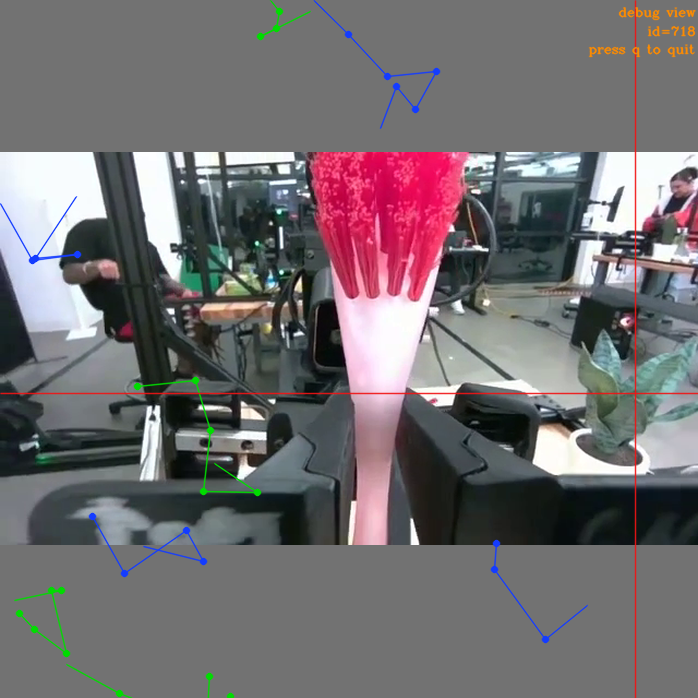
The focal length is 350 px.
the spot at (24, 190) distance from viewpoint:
10.2 ft.
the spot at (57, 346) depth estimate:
11.3 ft.
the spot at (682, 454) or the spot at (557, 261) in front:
The spot at (682, 454).
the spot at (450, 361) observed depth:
10.3 ft.
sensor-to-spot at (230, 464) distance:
0.6 ft.
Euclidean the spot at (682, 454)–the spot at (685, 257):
5.7 ft.
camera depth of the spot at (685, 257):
8.9 ft.
